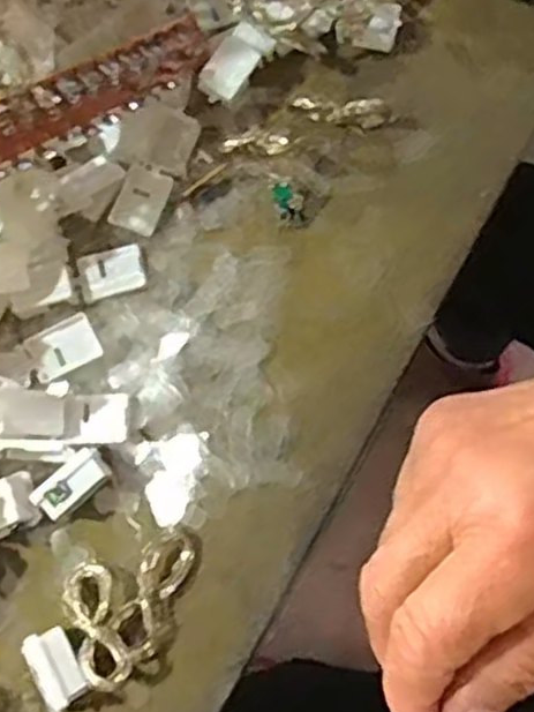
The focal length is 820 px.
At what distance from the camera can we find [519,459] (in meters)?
0.216

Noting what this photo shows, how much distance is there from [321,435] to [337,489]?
0.021m

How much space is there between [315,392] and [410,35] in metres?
0.168

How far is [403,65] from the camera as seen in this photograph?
1.163ft

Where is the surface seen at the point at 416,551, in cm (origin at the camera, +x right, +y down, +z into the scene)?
(4.1, 5.3, 22.8)

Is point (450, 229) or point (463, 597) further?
point (450, 229)

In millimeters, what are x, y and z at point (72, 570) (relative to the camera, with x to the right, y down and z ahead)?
(-73, 79, 323)

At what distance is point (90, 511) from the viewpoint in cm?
33.1

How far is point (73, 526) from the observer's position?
330mm

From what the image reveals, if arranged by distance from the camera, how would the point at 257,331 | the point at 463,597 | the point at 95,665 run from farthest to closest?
the point at 257,331 → the point at 95,665 → the point at 463,597

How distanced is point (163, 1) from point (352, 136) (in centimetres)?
10.4

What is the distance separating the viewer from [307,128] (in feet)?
1.155

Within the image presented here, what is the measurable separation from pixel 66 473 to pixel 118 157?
13.2 centimetres

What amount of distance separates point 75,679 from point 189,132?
21.6cm

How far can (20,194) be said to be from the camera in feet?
1.094

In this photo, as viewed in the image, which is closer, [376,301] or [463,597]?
[463,597]

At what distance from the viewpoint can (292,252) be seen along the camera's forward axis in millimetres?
343

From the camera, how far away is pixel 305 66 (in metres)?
0.359

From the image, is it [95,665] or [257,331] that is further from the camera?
[257,331]

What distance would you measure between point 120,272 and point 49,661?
14.7 cm

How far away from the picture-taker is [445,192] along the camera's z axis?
34.3 centimetres

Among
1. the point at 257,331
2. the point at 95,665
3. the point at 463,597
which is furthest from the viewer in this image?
the point at 257,331

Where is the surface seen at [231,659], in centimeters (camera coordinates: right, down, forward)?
(-1.2, 11.0, 31.5)
